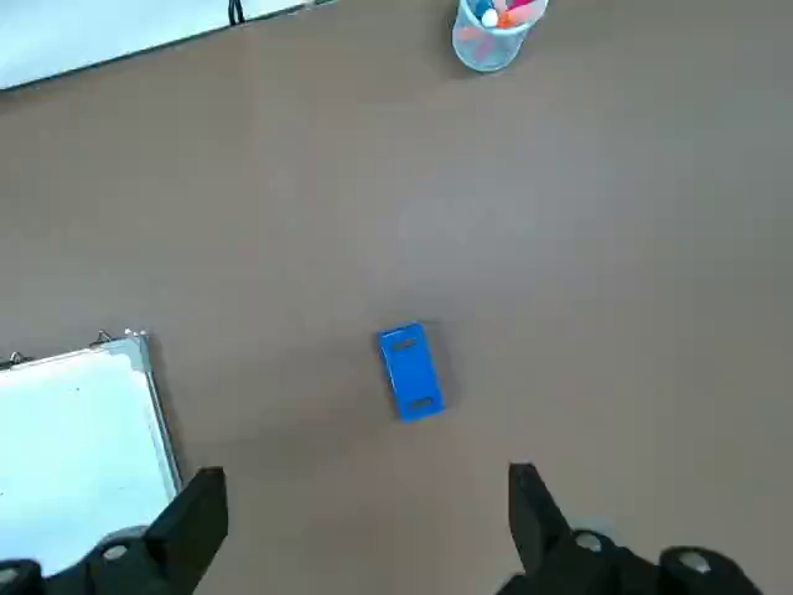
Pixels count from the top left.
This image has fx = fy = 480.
**Tell me the width of the blue eraser at 403,346 in the real world. Give it in cm.**
About 5.3 cm

**How long is the blue eraser at 403,346 in actual size? Give it in cm.**
About 10.7 cm

**From where this photo was taken, how far away is the blue eraser at 403,346? Give it in cm.**
About 55.5 cm

